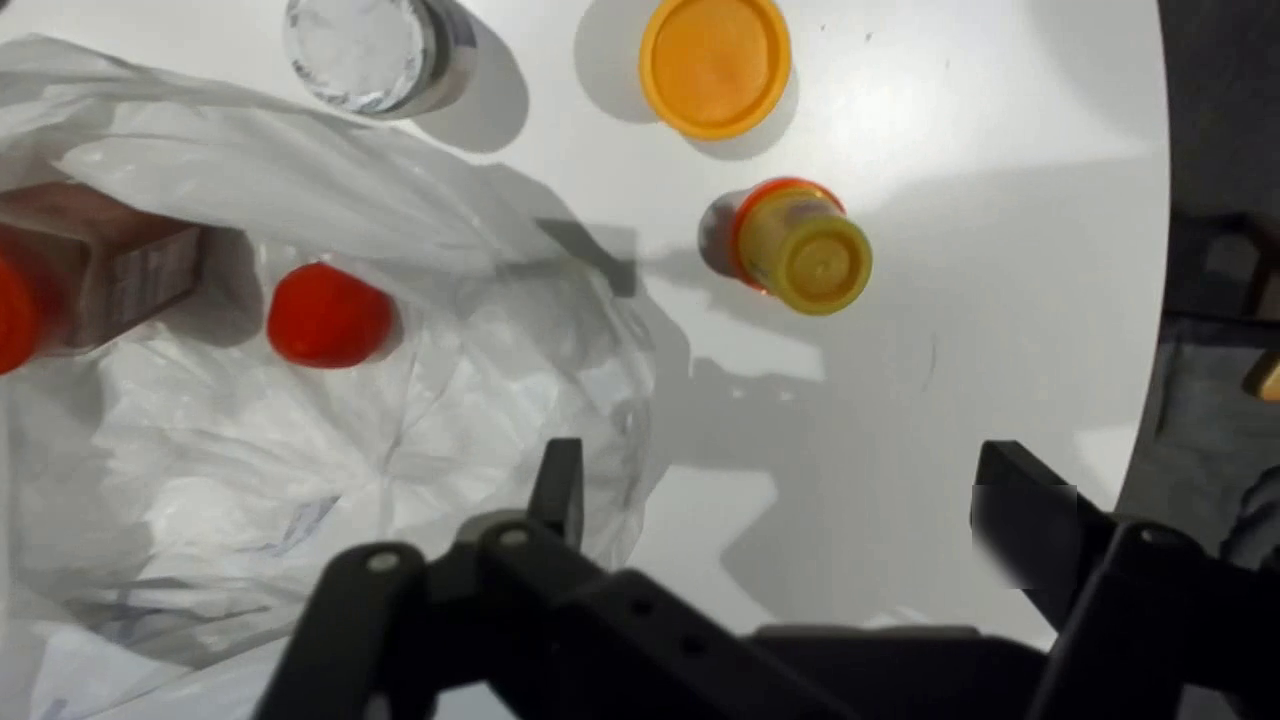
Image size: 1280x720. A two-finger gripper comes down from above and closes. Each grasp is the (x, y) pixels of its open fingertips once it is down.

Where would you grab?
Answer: [[745, 301], [854, 187]]

